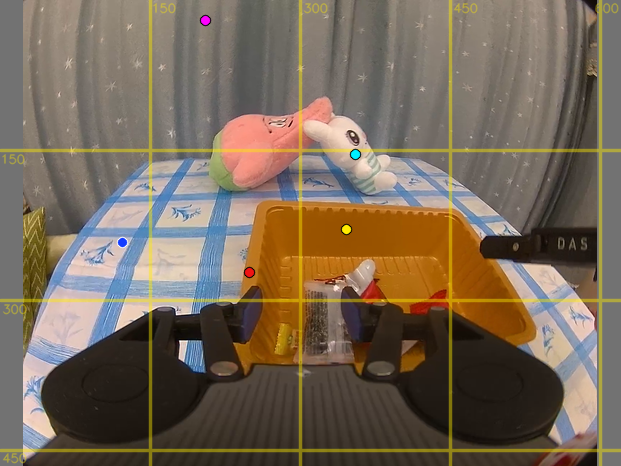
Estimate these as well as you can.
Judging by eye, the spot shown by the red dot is 22.1 centimeters from the camera.
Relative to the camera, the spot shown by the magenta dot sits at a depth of 46.3 centimeters.
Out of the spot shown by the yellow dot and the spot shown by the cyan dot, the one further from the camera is the spot shown by the cyan dot.
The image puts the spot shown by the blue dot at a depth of 32.9 centimeters.
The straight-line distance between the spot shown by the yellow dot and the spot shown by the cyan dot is 16.9 centimeters.
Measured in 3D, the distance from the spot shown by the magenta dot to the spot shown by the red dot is 61.2 centimeters.
